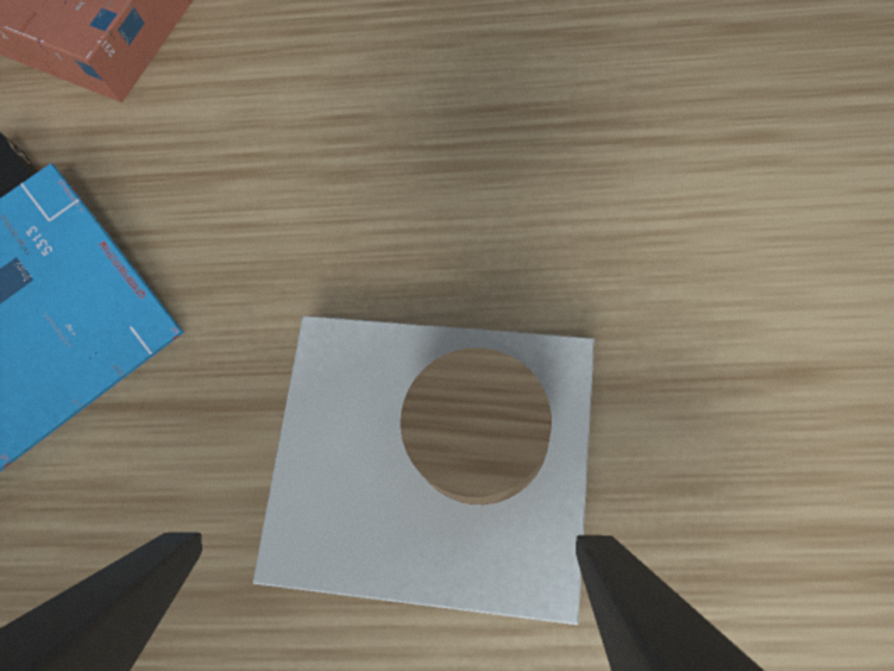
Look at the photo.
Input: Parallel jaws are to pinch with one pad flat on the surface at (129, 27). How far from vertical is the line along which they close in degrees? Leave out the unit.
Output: 90
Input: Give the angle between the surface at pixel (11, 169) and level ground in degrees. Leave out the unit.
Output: 0
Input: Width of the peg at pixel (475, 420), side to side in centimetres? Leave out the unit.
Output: 4.0
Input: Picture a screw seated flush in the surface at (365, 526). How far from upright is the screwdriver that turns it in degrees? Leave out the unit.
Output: 0
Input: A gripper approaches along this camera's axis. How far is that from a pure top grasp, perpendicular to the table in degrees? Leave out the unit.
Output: 19
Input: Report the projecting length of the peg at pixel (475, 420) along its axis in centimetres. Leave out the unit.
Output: 2.0
